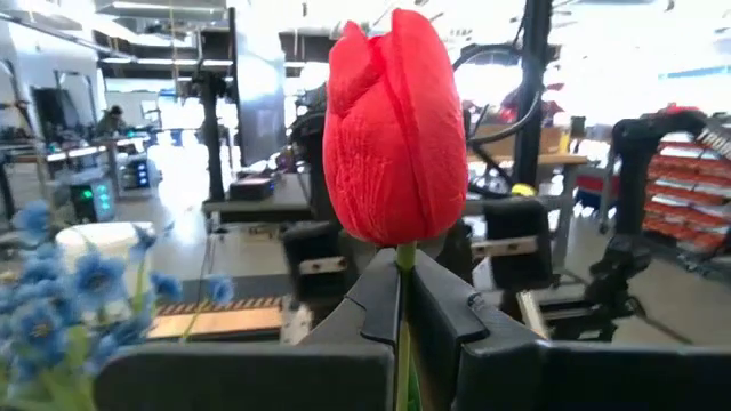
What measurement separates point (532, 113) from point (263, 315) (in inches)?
25.74

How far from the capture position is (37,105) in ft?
13.84

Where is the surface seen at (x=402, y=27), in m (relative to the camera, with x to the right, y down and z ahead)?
(0.008, -0.041, 0.083)

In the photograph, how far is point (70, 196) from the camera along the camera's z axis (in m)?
4.43

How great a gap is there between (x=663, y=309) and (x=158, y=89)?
599.3cm

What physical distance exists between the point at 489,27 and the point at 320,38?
6.731ft

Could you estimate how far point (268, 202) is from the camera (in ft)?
4.18

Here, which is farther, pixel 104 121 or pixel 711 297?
pixel 104 121

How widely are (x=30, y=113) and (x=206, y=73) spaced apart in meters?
4.55

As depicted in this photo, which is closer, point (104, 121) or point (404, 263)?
point (404, 263)

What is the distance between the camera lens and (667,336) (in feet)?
7.97

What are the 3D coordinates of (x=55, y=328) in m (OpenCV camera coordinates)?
(-0.205, 0.077, 0.240)

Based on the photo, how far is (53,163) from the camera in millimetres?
4311

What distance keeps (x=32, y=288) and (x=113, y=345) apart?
6.6cm

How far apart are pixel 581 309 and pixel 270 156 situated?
1076mm

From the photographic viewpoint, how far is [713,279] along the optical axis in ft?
10.73

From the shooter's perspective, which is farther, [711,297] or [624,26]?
[624,26]

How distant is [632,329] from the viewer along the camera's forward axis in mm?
2516

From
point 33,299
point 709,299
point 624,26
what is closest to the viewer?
point 33,299

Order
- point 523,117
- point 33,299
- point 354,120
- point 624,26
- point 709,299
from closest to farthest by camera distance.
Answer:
point 354,120 → point 33,299 → point 523,117 → point 709,299 → point 624,26

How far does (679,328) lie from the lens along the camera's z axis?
2537 mm

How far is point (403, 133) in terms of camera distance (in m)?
0.08

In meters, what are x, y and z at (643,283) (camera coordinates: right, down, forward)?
(2.405, 0.643, 3.200)
